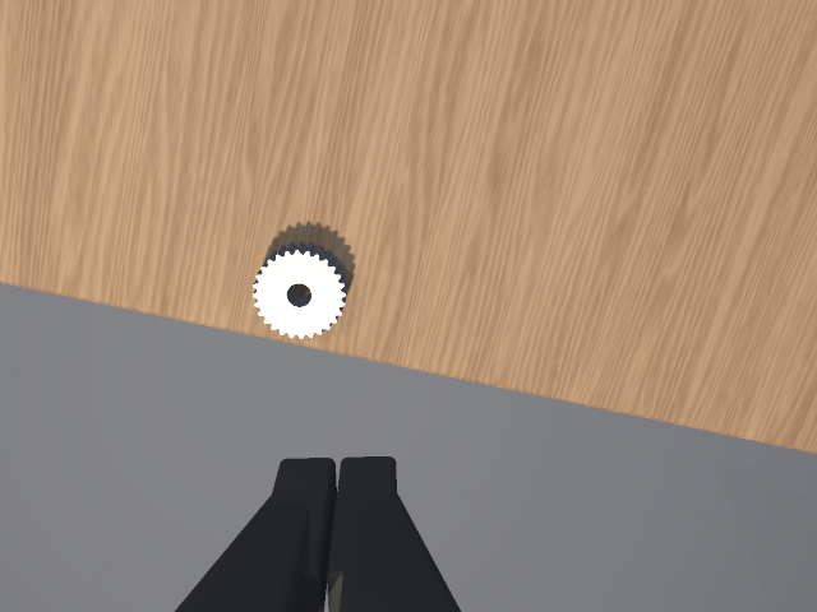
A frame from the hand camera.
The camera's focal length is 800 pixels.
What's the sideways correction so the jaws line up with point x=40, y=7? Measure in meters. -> Something like 0.138 meters left.
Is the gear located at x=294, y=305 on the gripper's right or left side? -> Left, that's it.
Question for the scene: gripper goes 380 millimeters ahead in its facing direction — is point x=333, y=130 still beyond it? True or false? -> False.
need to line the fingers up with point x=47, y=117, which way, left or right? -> Left, no doubt.
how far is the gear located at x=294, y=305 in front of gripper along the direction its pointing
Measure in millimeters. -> Around 222 millimeters to go.
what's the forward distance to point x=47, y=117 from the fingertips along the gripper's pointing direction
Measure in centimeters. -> 23.9 centimeters in the pointing direction.
